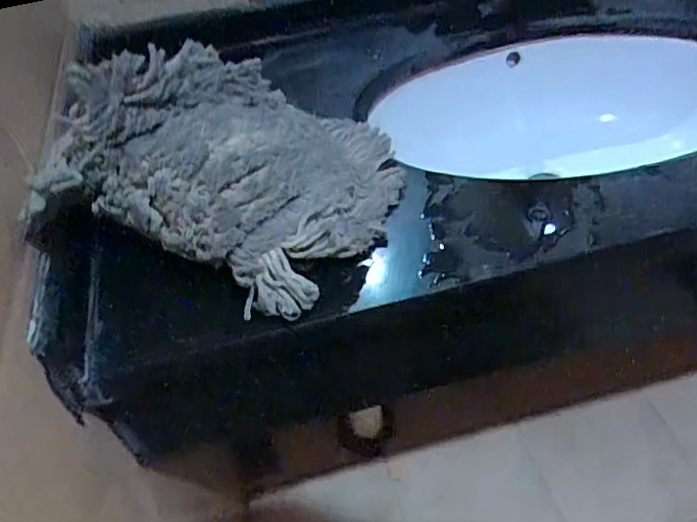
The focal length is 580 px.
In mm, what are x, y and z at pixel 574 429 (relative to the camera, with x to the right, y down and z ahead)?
(483, 361, 1238)

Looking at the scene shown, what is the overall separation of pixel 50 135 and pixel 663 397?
132.6cm

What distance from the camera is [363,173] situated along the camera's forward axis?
1.951ft

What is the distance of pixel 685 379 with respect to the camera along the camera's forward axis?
132.2cm

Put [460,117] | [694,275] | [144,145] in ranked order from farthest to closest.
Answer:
[460,117] → [694,275] → [144,145]

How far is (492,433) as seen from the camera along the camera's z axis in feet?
4.040

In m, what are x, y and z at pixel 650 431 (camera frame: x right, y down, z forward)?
(0.645, 0.365, 1.234)

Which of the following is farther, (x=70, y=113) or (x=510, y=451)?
(x=510, y=451)

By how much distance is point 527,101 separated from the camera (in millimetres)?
1029

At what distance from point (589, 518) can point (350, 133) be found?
93.2 cm

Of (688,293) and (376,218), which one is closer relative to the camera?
(376,218)

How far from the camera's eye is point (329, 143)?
61.2 cm

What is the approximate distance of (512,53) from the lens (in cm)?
84.4

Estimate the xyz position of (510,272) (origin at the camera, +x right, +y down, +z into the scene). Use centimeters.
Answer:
(14.8, 1.1, 52.8)

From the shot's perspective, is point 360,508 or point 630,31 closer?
point 630,31

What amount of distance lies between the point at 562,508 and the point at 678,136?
74.1 cm

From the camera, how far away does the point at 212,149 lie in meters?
0.479

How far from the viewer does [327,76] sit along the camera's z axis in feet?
3.140

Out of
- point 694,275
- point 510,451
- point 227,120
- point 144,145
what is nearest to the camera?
point 144,145

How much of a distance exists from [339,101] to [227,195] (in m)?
0.560

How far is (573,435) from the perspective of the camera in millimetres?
1226

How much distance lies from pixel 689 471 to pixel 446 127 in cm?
86.1

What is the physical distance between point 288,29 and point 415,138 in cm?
35.2
